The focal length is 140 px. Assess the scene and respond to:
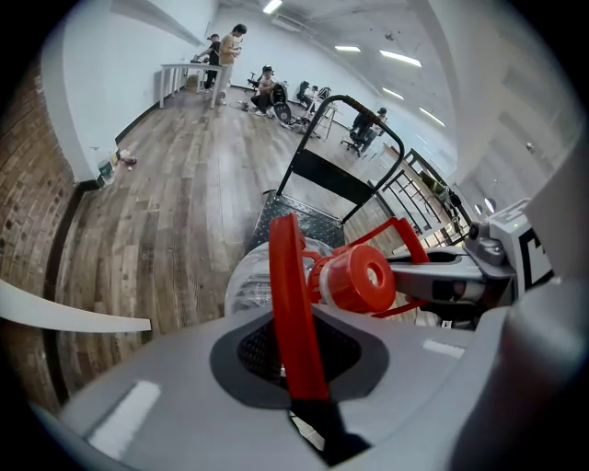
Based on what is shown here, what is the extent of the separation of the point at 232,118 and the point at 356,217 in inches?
91.41

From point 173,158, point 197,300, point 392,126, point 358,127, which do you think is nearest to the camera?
point 197,300

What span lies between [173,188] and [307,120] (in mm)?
3331

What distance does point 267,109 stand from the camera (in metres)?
2.18

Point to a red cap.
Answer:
[359, 277]

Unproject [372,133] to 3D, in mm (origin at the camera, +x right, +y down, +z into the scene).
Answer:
(2090, -2661, 2872)

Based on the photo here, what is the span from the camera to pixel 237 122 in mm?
1625

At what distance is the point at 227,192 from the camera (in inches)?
36.16

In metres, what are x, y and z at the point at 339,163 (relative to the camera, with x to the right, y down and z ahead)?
(0.825, -1.276, 2.245)

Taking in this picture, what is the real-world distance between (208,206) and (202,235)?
213 millimetres

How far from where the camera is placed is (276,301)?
72 mm

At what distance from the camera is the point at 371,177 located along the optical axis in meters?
2.76

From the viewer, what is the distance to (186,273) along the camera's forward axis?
56.6cm

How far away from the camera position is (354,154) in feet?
10.77

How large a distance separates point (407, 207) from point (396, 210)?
15.72 inches

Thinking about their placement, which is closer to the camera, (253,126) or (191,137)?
(191,137)

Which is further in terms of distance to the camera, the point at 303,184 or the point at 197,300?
the point at 303,184

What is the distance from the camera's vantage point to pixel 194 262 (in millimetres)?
610
